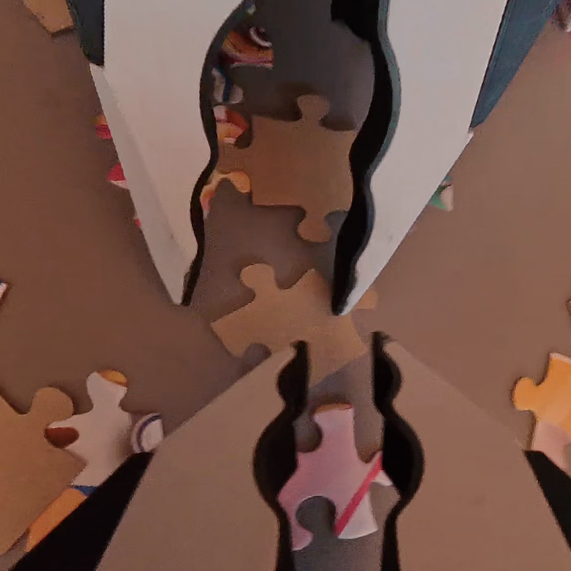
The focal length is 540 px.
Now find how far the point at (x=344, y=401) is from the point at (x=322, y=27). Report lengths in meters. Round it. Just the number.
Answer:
0.14
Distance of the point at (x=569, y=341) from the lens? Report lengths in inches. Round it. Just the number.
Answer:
7
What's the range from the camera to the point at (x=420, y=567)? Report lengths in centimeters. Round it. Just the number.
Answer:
7
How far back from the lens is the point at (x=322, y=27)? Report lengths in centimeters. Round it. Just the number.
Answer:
22
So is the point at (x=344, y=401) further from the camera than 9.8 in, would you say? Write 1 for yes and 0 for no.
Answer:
0
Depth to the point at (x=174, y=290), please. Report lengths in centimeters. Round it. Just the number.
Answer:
16
